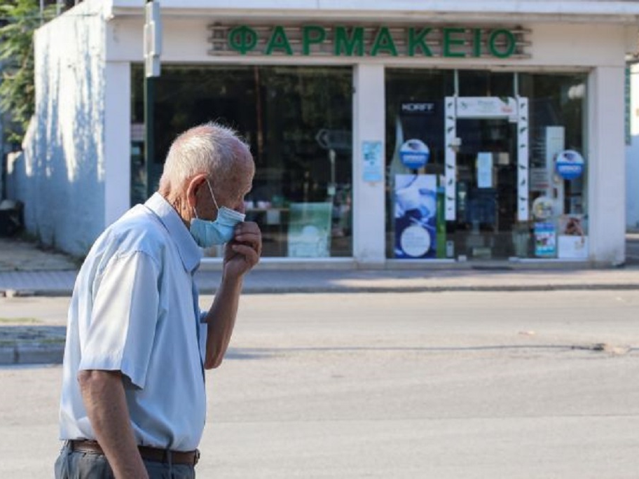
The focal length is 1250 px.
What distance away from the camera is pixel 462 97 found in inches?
953

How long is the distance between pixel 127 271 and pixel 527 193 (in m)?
22.0

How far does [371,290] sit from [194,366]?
56.4 ft

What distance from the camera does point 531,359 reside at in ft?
39.9

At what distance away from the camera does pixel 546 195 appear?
24.9 meters

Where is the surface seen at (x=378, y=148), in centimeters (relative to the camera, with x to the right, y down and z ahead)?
(113, -175, 2387)

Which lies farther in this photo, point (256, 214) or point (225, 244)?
point (256, 214)

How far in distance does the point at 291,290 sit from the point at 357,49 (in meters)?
5.46

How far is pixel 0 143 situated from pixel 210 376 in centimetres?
2925

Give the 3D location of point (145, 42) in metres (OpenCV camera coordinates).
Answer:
(-2.52, -2.86, 18.10)

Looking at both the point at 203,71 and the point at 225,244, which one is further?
the point at 203,71

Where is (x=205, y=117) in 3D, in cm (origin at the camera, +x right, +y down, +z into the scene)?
(-214, -229, 2349)

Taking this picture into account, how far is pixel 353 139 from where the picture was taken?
78.6 feet

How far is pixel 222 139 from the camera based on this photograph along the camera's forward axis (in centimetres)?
359

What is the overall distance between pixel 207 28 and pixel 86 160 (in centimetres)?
398

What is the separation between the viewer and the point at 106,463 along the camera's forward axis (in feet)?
11.3

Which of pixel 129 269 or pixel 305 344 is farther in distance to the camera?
pixel 305 344

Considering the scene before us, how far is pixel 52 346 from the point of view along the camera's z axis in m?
11.9

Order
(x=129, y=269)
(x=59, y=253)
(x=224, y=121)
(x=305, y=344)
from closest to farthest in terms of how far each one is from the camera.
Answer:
(x=129, y=269) → (x=305, y=344) → (x=224, y=121) → (x=59, y=253)

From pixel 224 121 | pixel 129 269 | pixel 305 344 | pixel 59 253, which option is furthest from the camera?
pixel 59 253

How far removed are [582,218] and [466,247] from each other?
2429 millimetres

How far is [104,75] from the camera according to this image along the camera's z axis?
910 inches

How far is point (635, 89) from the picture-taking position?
140ft
